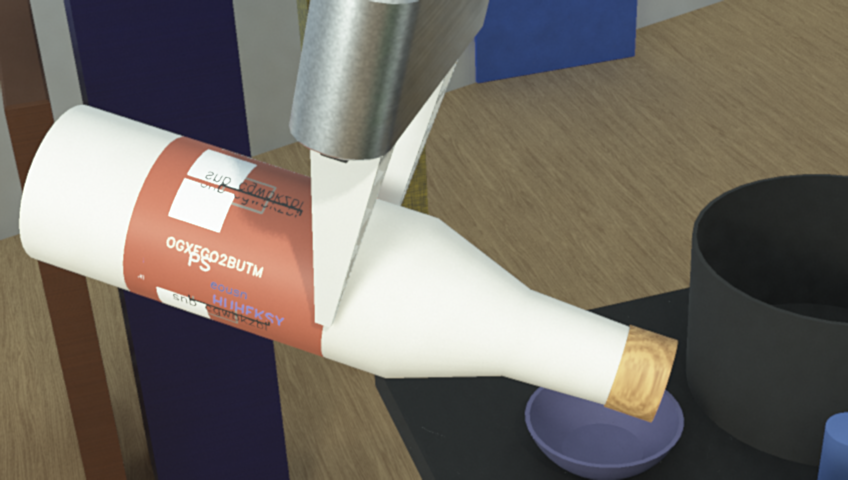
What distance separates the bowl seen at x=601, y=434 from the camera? 89.4 cm
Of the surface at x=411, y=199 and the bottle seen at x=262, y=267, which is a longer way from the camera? the surface at x=411, y=199
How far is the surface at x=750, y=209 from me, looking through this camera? 97.0 cm
